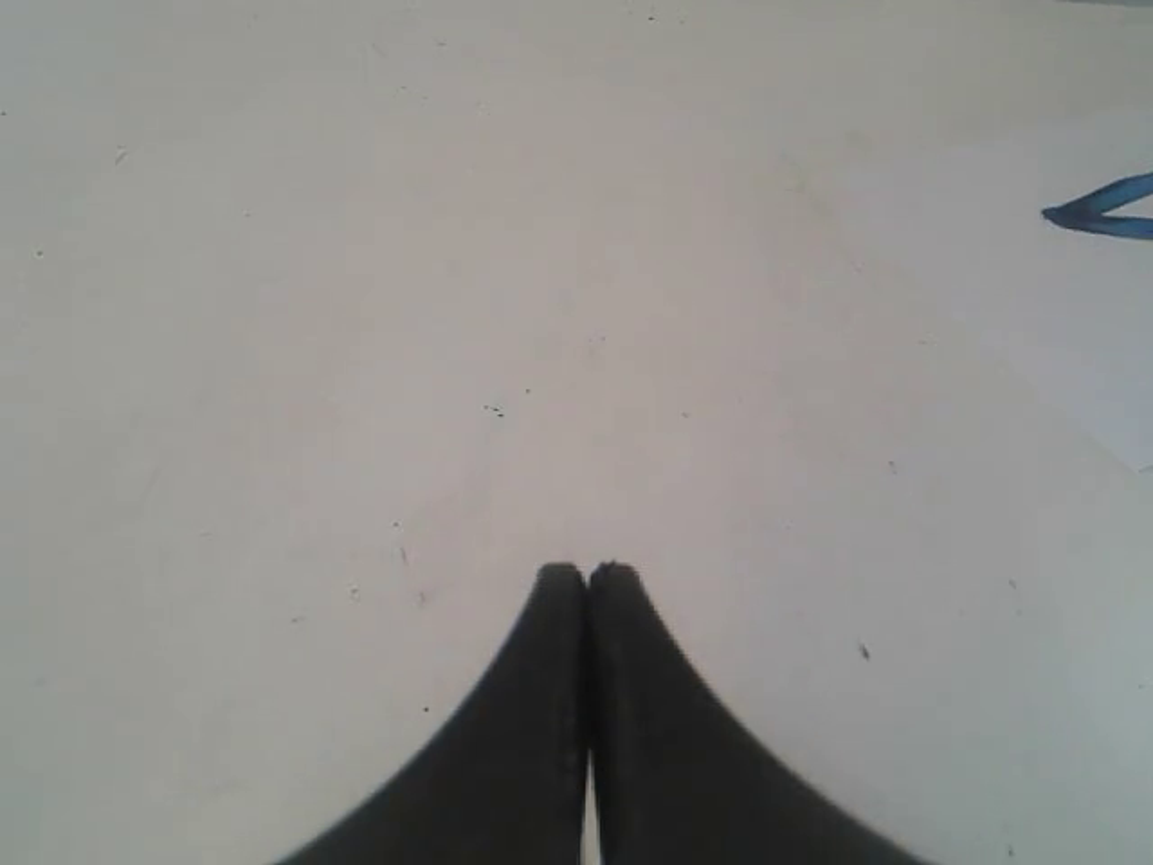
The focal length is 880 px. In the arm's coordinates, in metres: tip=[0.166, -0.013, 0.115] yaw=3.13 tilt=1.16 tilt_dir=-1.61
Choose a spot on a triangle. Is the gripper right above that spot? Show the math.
Triangle: pixel (1105, 208)
Going straight down, the gripper lands: below the image
Offset right in the image: about 0.267 m
Offset up in the image: about 0.316 m
Image right, in the arm's axes = (cos(yaw), sin(yaw)) = (cos(3.13), sin(3.13)) = (-1.000, 0.012)
Image up, in the arm's axes = (-sin(yaw), cos(yaw)) = (-0.012, -1.000)
Move = offset right * image right + offset up * image up = 0.267 * (-1.000, 0.012) + 0.316 * (-0.012, -1.000) = (-0.271, -0.313) m
New position = tip + move = (0.166, -0.013) + (-0.271, -0.313) = (-0.105, -0.326) m
Length of the move = sqrt((-0.271)^2 + (-0.313)^2) = 0.414 m
Lined up (within 0.02 m)? 0.414 >= 0.02, so no
